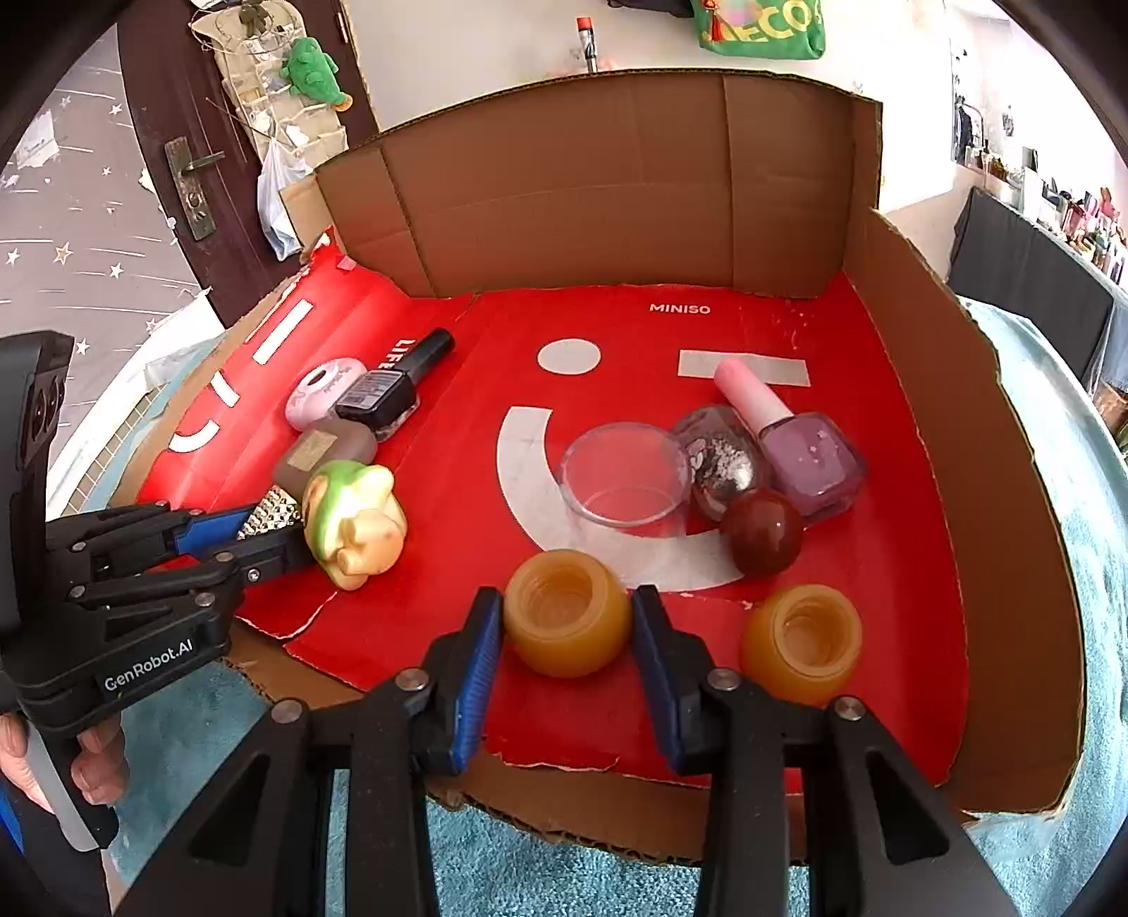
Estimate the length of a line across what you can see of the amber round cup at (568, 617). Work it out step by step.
Physical span ≈ 3.6 cm
Edges: (568, 549), (568, 679)
Span in pixels = 679 - 549 = 130 px
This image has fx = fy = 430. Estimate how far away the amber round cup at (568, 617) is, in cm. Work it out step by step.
Distance = focal length × physical span / span in pixels = 430 × 3.6 / 130 = 11.9 cm
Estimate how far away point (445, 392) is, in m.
0.21
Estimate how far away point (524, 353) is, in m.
0.22
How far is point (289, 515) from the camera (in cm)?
15.4
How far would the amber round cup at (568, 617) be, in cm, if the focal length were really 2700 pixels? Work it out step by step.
Distance = focal length × physical span / span in pixels = 2700 × 3.6 / 130 = 74.8 cm
